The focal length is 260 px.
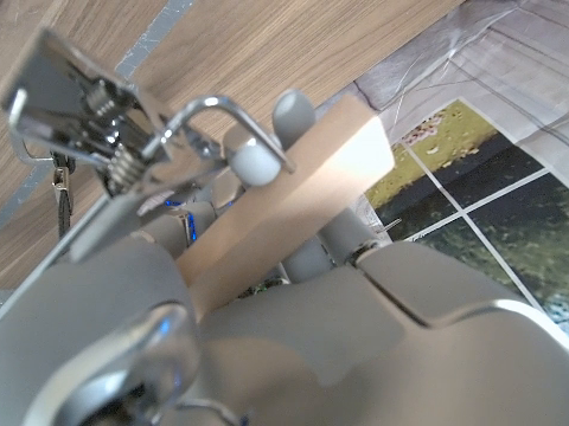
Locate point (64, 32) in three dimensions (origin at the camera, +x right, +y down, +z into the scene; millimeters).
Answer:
(-222, -168, 237)

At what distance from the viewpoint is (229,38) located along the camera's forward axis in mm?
319

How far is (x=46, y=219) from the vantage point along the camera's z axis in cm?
43.4

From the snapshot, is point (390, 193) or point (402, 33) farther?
point (402, 33)

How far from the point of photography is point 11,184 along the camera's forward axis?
1.125 feet

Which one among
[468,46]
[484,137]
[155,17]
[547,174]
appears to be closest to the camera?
[155,17]

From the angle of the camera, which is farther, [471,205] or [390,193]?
[390,193]

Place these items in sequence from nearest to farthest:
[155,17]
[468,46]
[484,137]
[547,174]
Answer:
[155,17], [547,174], [484,137], [468,46]

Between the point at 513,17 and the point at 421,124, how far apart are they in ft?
0.506

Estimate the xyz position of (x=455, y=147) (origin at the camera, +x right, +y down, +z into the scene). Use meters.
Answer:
(0.199, -0.071, 0.354)

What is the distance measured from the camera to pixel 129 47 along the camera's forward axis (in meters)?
0.277

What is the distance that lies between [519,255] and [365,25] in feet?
1.024

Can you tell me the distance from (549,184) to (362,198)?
6.84 inches

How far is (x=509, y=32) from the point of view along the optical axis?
38.0 centimetres

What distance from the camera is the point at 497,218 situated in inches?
12.11

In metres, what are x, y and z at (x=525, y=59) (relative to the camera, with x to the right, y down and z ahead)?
(0.271, -0.161, 0.357)

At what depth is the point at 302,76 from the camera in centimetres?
41.6

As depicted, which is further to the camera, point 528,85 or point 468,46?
point 468,46

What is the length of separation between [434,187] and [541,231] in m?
0.096

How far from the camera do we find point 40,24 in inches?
8.80

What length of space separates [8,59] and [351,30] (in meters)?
0.410

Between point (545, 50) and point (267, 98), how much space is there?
32.2 cm

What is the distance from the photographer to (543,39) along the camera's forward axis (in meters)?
0.357
